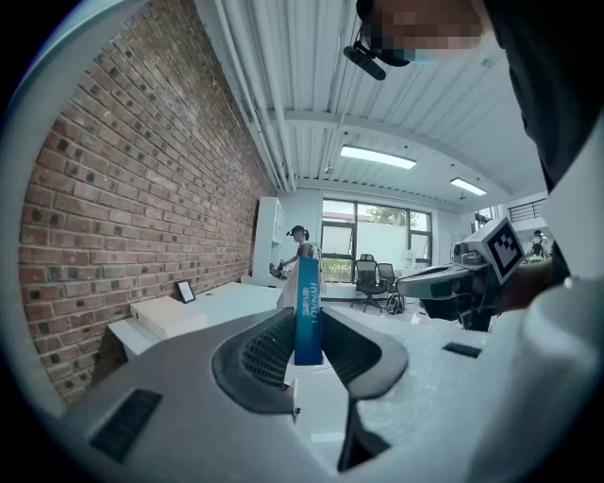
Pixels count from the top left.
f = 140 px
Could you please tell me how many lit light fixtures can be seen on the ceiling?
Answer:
There are two lit light fixtures on the ceiling.
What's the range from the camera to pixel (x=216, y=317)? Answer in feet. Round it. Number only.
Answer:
2
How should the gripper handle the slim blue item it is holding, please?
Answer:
Please hold it with a gentle, steady grip so that its sides aren't crushed.
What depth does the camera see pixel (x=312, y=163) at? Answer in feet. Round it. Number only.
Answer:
9
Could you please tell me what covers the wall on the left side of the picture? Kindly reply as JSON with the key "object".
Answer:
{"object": "bricks"}
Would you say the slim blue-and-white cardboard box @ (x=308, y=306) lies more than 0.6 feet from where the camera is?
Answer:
No
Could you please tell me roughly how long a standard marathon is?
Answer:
About 42.2 kilometres
